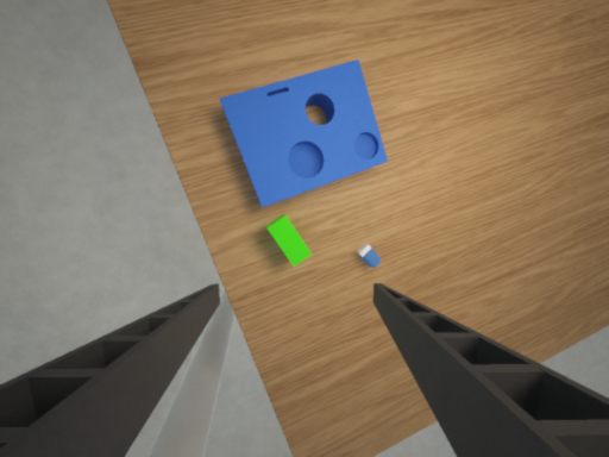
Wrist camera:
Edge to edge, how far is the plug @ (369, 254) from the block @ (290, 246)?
8.8 centimeters

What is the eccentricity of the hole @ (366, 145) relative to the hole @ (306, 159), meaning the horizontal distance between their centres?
9.3 centimeters

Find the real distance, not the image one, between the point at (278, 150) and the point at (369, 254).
21.2 centimeters

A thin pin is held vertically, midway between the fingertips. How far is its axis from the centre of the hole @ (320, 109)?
20.0 centimeters

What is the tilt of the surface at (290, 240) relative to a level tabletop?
0°

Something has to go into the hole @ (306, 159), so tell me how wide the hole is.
5.1 centimeters

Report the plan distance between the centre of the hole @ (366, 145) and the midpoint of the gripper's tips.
19.6 centimeters

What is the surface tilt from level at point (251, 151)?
0°

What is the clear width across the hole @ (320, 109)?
4.2 centimeters

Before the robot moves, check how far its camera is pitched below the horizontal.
77°

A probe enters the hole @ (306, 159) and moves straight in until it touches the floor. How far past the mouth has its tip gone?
1.6 centimeters

